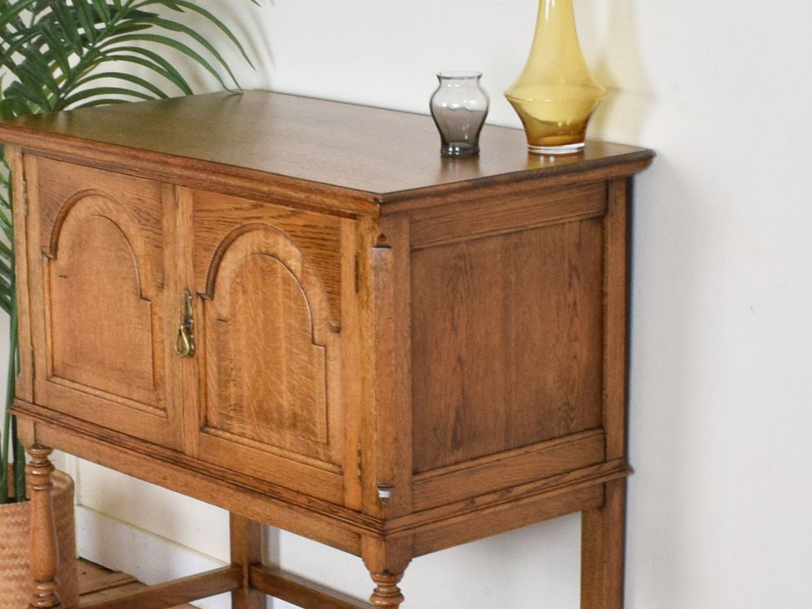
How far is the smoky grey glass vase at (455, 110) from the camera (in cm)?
415.7
